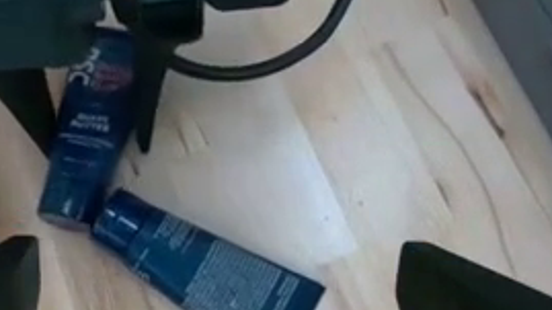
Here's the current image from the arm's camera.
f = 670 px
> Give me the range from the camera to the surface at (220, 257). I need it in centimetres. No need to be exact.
about 30 centimetres
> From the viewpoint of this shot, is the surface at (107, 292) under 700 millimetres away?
yes
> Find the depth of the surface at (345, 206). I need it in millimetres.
about 317 millimetres
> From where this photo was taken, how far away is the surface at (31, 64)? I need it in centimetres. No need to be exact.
about 21 centimetres
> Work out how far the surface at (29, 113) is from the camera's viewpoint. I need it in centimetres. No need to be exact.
about 29 centimetres
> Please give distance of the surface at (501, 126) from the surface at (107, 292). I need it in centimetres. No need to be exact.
about 20 centimetres
